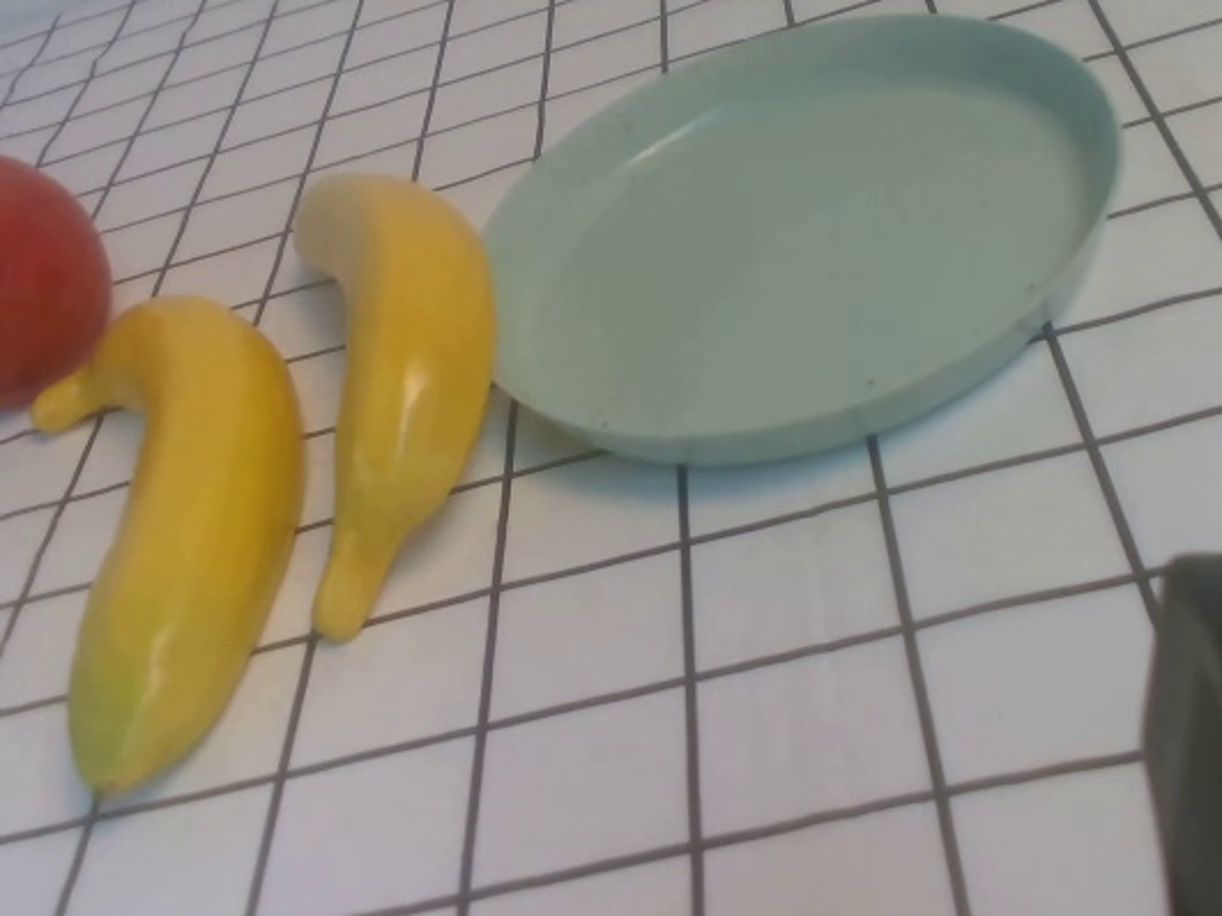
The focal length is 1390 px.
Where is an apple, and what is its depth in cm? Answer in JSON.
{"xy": [54, 261], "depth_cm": 46.5}
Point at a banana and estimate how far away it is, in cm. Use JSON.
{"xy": [192, 571], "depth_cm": 34.2}
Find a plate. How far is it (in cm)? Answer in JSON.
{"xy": [790, 247], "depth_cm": 42.0}
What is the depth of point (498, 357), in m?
0.41
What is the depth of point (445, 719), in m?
0.32
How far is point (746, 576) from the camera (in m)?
0.33
